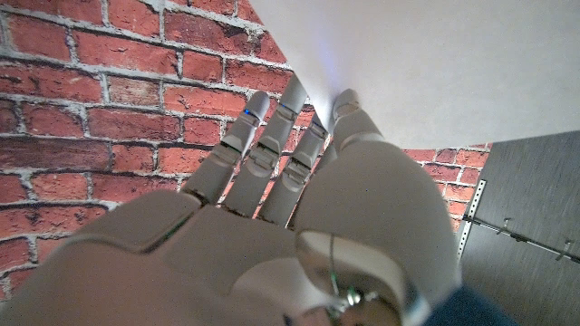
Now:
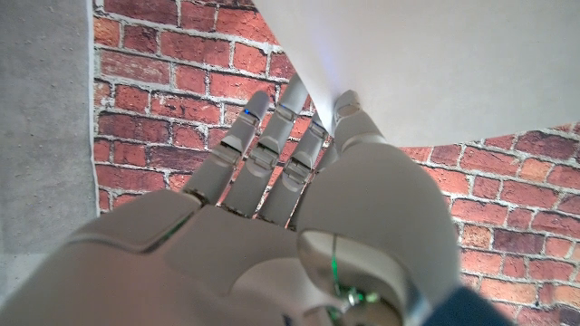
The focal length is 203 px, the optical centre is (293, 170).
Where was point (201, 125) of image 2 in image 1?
[73, 104]
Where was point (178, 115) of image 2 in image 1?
[29, 91]
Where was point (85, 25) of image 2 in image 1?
out of view
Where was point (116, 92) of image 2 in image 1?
out of view
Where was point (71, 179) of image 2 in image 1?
out of view
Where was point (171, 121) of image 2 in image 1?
[17, 100]
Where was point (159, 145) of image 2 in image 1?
out of view
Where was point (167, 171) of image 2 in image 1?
[24, 172]
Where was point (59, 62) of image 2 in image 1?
out of view
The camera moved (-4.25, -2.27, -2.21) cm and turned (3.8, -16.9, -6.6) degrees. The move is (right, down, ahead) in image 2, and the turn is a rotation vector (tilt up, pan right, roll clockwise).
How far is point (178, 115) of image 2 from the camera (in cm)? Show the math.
Match in image 1: (29, 91)
Lens distortion: small, but non-square pixels can throw off triangulation
Depth ≈ 55.0 cm
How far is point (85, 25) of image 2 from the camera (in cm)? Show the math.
Match in image 1: out of view, so can't triangulate
Depth ≈ 49.8 cm
